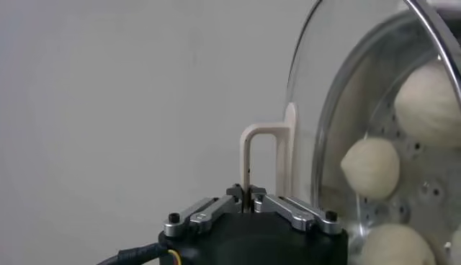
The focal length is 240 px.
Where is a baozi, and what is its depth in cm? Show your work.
Location: (371, 165)
Edge pixels: (370, 137), (370, 199)
Size in pixels = 199 - 137 = 62 px
Actual size ≈ 7.6 cm
Depth = focal length × actual size / size in pixels = 240 × 7.6 / 62 = 29.4 cm
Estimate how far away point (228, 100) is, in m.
0.502
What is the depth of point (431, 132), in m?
0.201
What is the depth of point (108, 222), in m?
0.553
